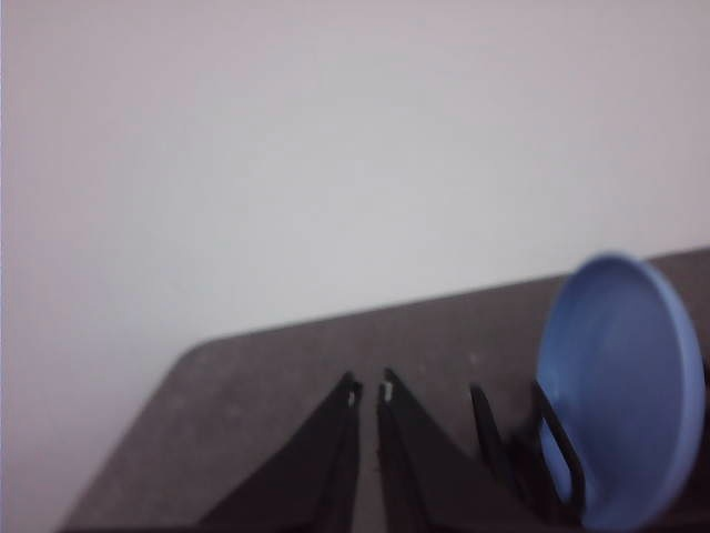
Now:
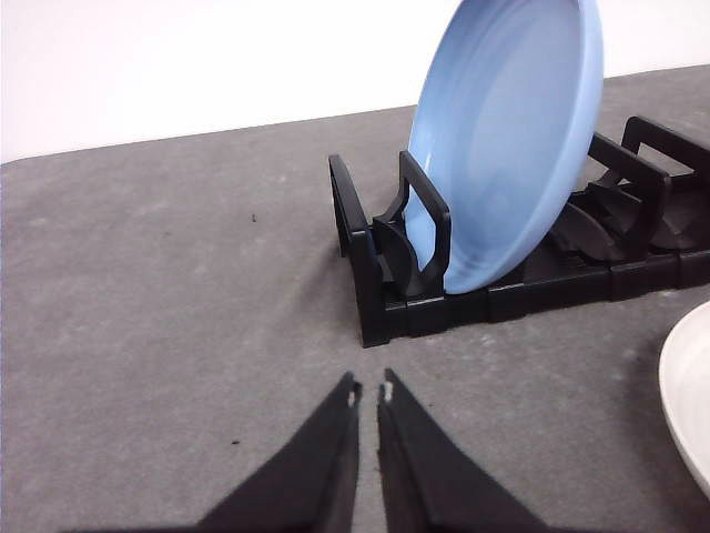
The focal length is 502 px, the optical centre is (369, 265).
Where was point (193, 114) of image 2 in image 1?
[342, 298]
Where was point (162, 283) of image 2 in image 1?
hidden
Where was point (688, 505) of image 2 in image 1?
out of view
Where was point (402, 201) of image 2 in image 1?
[535, 420]
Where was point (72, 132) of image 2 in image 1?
[250, 317]
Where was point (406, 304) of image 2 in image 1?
out of view
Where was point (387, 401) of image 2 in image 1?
on the gripper
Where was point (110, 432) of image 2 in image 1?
out of view
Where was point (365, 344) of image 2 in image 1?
out of view
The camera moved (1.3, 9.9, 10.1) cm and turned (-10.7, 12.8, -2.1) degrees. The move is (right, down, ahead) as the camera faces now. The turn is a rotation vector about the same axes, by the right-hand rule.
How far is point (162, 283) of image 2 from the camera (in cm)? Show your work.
In image 1: hidden, so can't triangulate
Depth by eye: about 38.1 cm
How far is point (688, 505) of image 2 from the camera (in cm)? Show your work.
In image 1: out of view, so can't triangulate
Depth by eye: about 20.7 cm
